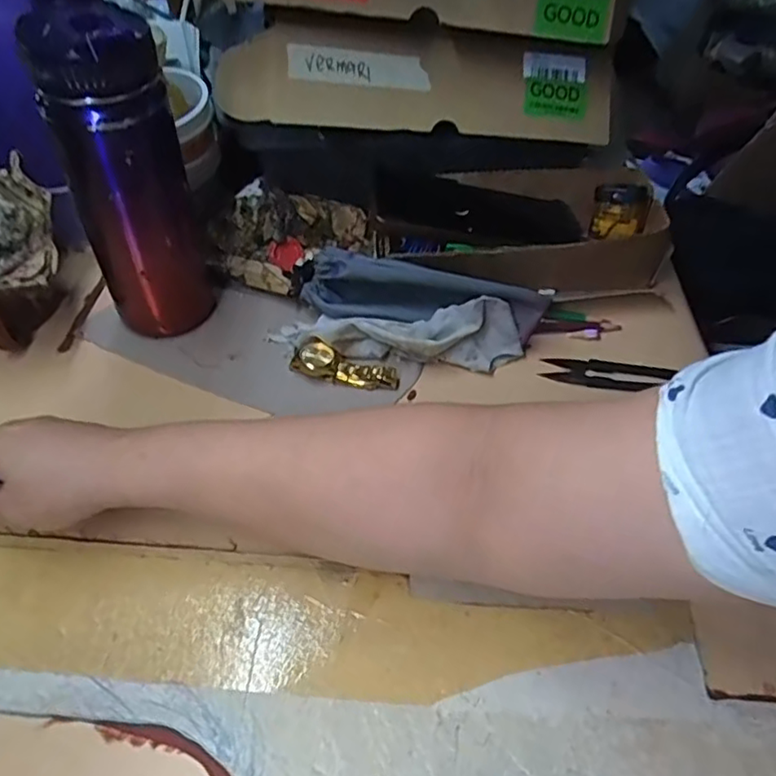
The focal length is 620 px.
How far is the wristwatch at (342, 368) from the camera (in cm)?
44.9
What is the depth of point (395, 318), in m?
0.426
